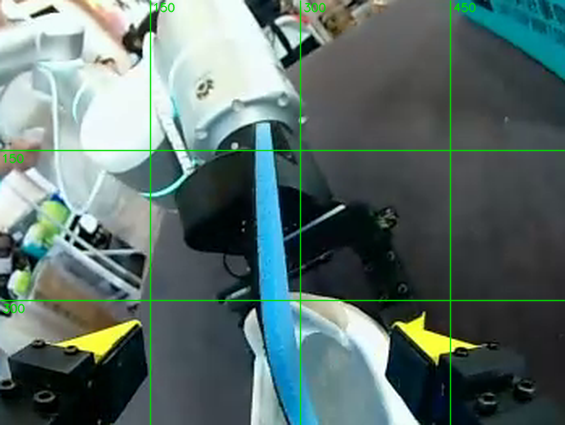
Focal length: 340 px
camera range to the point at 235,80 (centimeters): 22.7
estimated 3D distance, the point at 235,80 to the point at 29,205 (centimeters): 200.6
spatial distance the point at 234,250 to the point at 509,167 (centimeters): 23.6
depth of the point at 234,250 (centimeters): 19.3
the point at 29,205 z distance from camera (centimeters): 161.1
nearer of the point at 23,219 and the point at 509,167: point at 509,167
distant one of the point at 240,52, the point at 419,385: point at 240,52
